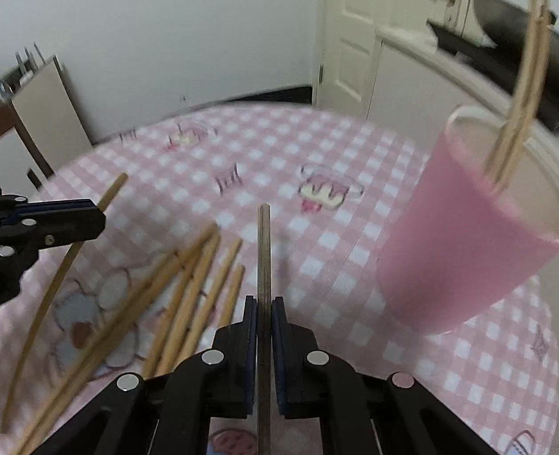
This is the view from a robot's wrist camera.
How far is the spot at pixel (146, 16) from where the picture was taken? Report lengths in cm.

Approximately 91 cm.

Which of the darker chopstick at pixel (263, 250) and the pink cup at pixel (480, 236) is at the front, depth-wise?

The pink cup.

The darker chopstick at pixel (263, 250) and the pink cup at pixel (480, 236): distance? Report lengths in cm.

Approximately 11 cm.

